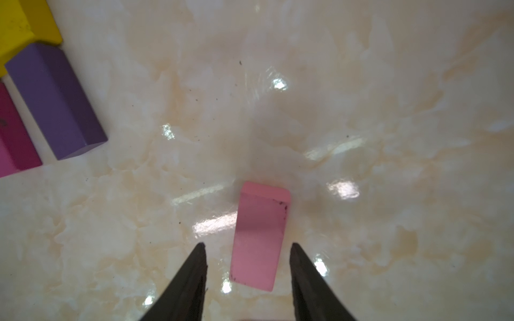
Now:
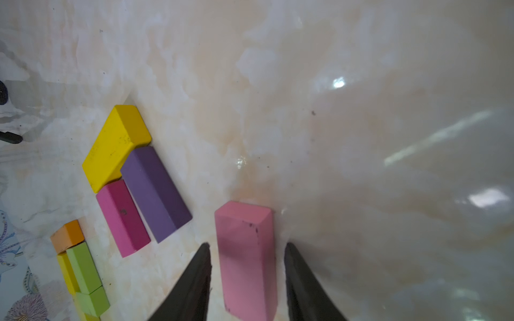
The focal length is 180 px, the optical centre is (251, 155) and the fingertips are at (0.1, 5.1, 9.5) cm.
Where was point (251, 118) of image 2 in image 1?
[189, 53]
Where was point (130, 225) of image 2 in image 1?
[11, 140]
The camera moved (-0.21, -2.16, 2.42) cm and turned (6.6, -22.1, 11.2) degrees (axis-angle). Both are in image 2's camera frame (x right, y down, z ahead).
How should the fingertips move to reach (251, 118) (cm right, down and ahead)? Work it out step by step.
Same point in image 1: (189, 53)
Lens distortion: small, but non-square pixels can throw off triangulation
Estimated depth ≈ 9.8 cm
Right of the camera = (x - centre x) · depth / focal length = (251 - 251) · 9.8 / 180 = 0.0 cm
Down from the camera = (y - centre y) · depth / focal length = (118 - 155) · 9.8 / 180 = -2.0 cm
Offset = (right, down, depth) - fingertips = (0.0, -2.0, 9.8) - (0.1, 5.1, 9.5) = (-0.1, -7.1, 0.3) cm
Between the fingers? no
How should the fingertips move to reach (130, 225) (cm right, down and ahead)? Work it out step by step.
Same point in image 1: (11, 140)
Lens distortion: small, but non-square pixels can throw off triangulation
Estimated depth ≈ 15.8 cm
Right of the camera ≈ -10.7 cm
Down from the camera ≈ 5.8 cm
Offset = (right, down, depth) - fingertips = (-10.7, 5.8, 15.8) - (0.1, 5.1, 9.5) = (-10.8, 0.7, 6.3) cm
Between the fingers? no
